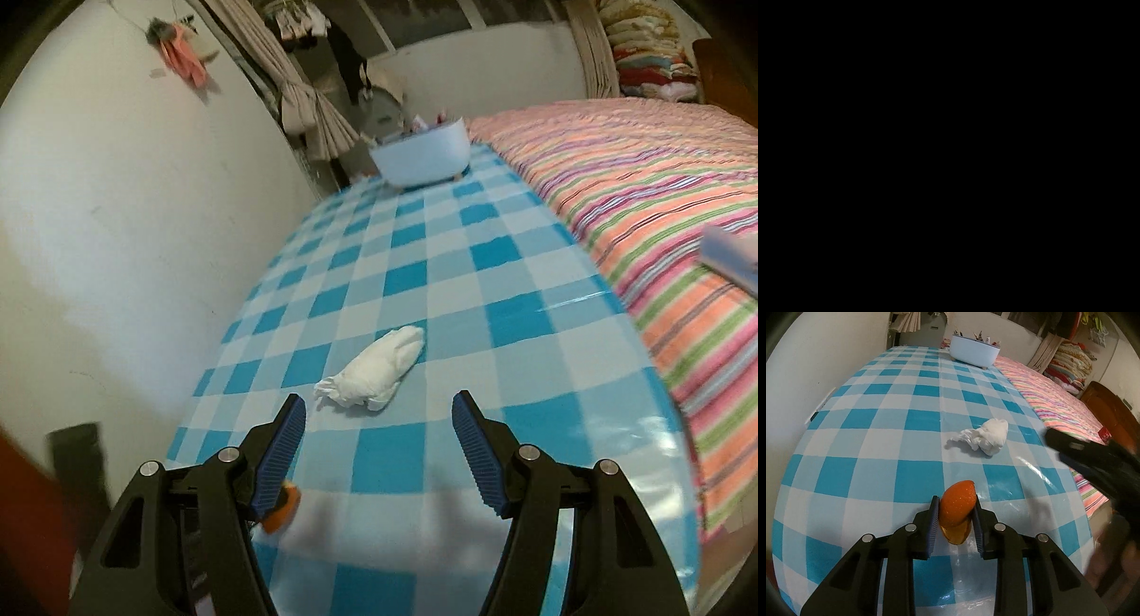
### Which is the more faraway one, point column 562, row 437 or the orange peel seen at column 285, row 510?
the orange peel seen at column 285, row 510

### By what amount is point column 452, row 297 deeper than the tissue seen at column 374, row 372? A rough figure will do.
roughly 0.07 m

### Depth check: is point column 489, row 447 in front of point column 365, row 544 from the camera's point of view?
yes

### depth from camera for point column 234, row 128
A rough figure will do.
roughly 0.86 m

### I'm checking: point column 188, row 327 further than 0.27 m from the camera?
yes

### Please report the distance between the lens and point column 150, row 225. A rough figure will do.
roughly 0.52 m

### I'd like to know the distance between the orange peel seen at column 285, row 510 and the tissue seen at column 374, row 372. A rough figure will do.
roughly 0.13 m

